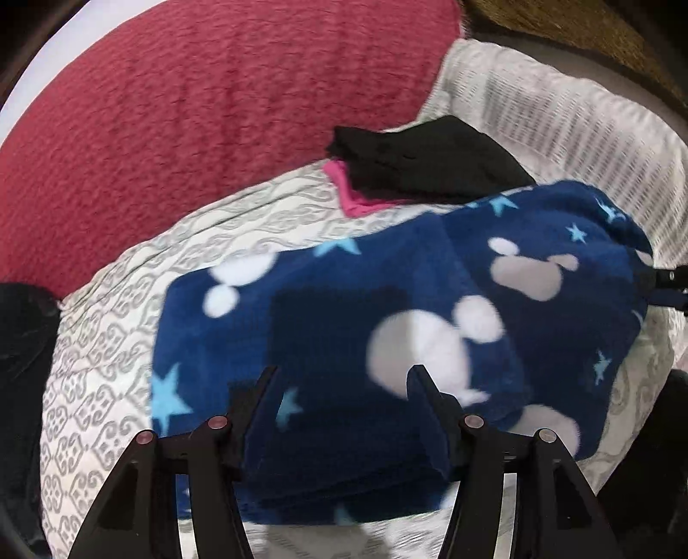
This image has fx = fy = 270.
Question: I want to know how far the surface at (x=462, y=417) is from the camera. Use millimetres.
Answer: Around 74 mm

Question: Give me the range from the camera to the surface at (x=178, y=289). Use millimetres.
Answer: Around 184 mm

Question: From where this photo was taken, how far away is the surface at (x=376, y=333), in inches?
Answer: Around 5.8 in

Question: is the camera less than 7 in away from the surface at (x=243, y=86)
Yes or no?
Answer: No

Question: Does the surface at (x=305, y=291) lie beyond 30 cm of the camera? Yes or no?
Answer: No

